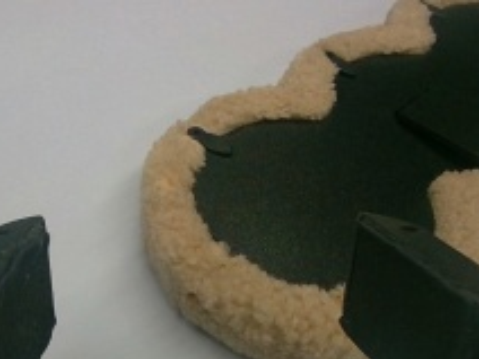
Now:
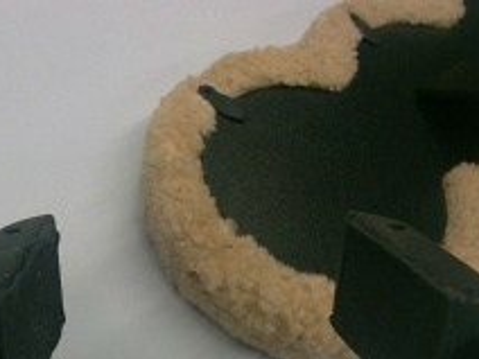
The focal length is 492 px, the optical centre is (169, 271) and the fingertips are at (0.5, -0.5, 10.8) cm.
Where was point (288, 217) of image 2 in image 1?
[278, 236]
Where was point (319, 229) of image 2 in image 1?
[309, 244]
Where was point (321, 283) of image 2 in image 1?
[313, 292]
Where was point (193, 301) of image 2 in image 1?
[195, 322]
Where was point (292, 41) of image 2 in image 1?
[273, 81]
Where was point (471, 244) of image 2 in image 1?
[459, 245]
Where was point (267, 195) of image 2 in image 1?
[257, 218]
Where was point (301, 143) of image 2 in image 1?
[287, 169]
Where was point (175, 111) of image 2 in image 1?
[166, 152]
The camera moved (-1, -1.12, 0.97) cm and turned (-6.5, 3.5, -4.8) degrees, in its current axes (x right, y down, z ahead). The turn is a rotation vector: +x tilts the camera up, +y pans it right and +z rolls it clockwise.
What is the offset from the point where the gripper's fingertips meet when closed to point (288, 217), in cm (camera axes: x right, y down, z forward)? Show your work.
Same point in image 1: (278, 236)
Lens distortion: small
Without the rotation = (278, 236) rotated by (6.5, -3.5, 4.8) degrees = (253, 188)
Shift in x = 253 - 288 = -35 px
Pixels from centre = 253 - 169 = 84 px
Depth = (focal length · move right - pixels from centre · move ahead) / shift = (492 · (-1) - 84 · 0.97) / (-35) = (-492 - 81.48) / (-35) = -573.48 / (-35) = 16.4 cm
Right of the camera = (x - centre x) · depth / focal length = (288 - 169) · 16.4 / 492 = 4.0 cm
Down from the camera = (y - centre y) · depth / focal length = (217 - 271) · 16.4 / 492 = -1.8 cm
From the fingertips = (right, down, depth) - fingertips = (4.0, -1.8, 16.4) - (0.5, -0.5, 10.8) = (3.5, -1.3, 5.6) cm
Between the fingers? no
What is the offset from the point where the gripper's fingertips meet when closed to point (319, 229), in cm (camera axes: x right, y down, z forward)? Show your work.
Same point in image 1: (309, 244)
Lens distortion: small
Without the rotation = (309, 244) rotated by (6.5, -3.5, 4.8) degrees = (283, 199)
Shift in x = 283 - 319 = -36 px
Pixels from centre = 283 - 169 = 114 px
Depth = (focal length · move right - pixels from centre · move ahead) / shift = (492 · (-1) - 114 · 0.97) / (-36) = (-492 - 110.58) / (-36) = -602.58 / (-36) = 16.7 cm
Right of the camera = (x - centre x) · depth / focal length = (319 - 169) · 16.7 / 492 = 5.1 cm
Down from the camera = (y - centre y) · depth / focal length = (229 - 271) · 16.7 / 492 = -1.4 cm
From the fingertips = (right, down, depth) - fingertips = (5.1, -1.4, 16.7) - (0.5, -0.5, 10.8) = (4.6, -0.9, 5.9) cm
Between the fingers? no
